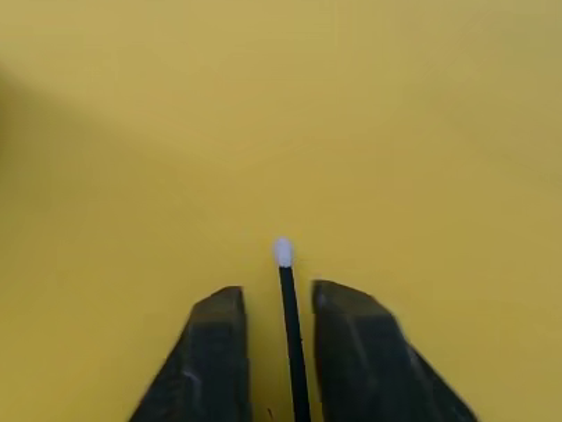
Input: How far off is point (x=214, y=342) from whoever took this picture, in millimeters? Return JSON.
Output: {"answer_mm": 77}
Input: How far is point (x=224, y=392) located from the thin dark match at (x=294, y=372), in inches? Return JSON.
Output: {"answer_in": 1.2}
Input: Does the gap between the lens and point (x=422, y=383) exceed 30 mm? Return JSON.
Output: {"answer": true}
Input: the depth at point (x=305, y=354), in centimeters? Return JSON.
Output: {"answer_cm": 9.9}
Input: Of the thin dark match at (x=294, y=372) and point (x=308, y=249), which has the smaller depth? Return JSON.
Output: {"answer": "thin dark match at (x=294, y=372)"}
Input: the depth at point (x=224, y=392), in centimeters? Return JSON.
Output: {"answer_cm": 6.7}
